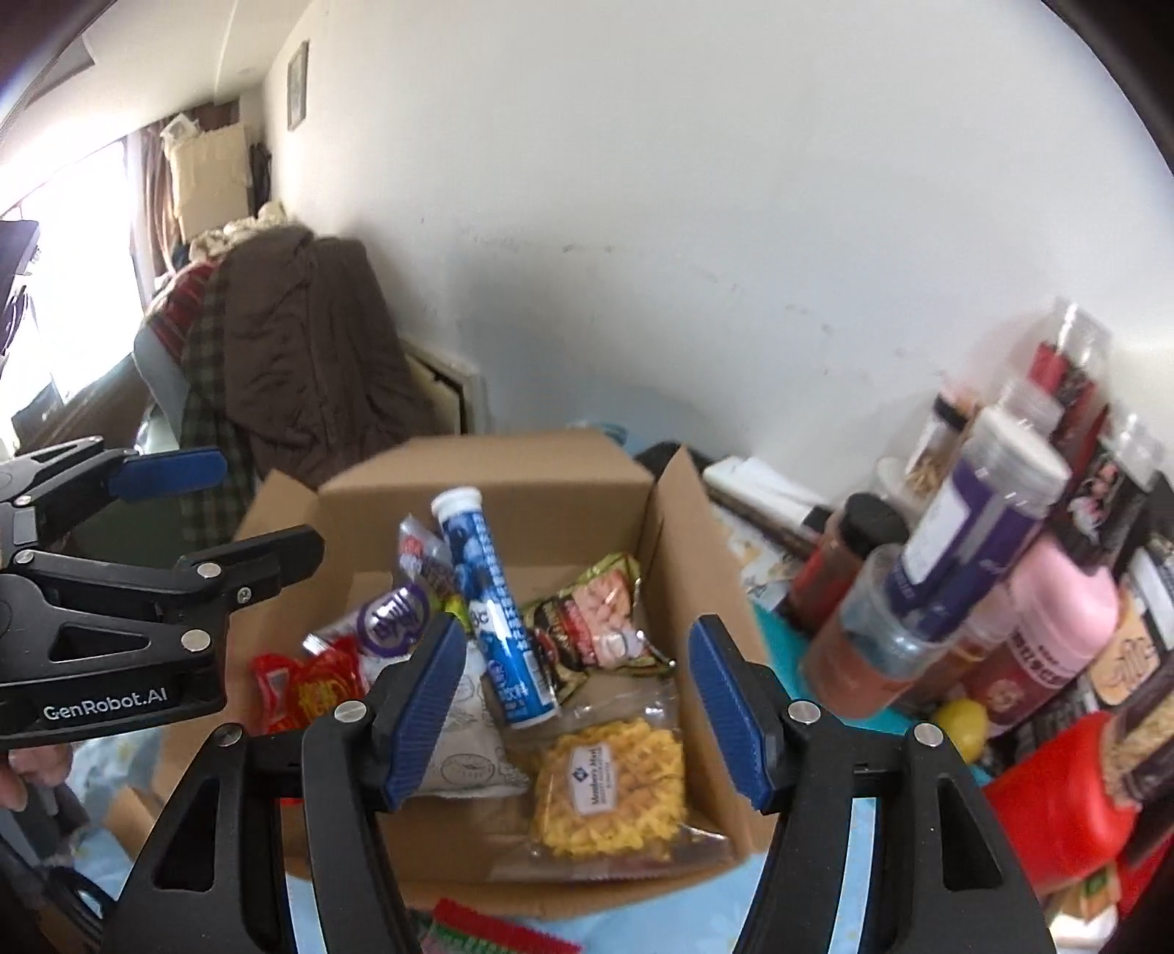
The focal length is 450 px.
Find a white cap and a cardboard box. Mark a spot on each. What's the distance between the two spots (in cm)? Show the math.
White cap: at (454, 501), depth ≈ 26.6 cm
Cardboard box: at (569, 498), depth ≈ 29.9 cm
Gap in the image plane ≈ 6.8 cm
Depth gap = 29.9 - 26.6 = 3.3 cm
Distance = √(gap in the image plane² + depth gap²) = √(6.8² + 3.3²) = 7.6 cm
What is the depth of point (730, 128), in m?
0.300
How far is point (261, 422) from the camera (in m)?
0.566
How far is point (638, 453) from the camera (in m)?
0.563
